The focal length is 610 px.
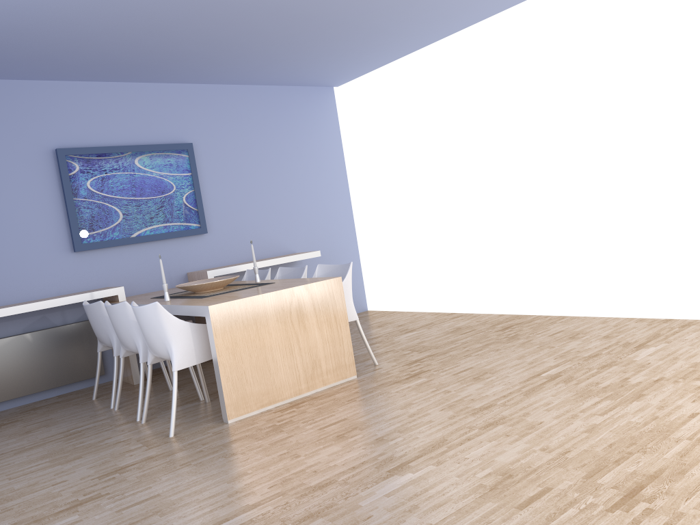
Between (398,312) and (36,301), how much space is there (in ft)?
11.9

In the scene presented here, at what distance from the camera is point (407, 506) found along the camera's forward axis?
7.38 feet

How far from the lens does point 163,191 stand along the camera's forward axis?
5778 mm

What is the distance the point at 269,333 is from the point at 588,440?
199 centimetres

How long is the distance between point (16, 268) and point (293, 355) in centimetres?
272

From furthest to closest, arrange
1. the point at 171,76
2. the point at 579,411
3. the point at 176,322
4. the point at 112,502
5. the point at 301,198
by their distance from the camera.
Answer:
the point at 301,198 → the point at 171,76 → the point at 176,322 → the point at 579,411 → the point at 112,502

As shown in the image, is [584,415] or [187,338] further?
[187,338]

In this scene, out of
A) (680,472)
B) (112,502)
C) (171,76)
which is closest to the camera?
(680,472)

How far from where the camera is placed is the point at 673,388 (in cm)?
305

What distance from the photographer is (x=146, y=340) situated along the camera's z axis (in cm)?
376

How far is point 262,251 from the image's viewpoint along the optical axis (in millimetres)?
6491

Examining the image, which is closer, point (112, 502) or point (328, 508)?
point (328, 508)

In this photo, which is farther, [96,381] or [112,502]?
[96,381]

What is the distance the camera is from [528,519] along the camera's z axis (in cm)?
203

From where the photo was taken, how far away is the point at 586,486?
2.19 m

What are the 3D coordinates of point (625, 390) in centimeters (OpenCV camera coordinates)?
(143, 66, 313)

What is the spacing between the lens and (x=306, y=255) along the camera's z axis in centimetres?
628

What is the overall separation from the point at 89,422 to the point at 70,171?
2284mm

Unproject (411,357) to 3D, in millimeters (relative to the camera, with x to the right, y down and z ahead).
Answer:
(464, 718, 4597)

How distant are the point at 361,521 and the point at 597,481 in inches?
34.4

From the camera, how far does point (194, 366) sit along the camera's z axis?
18.1 ft

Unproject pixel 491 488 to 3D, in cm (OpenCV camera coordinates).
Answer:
(53, 85, 229)

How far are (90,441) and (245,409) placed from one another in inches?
37.9
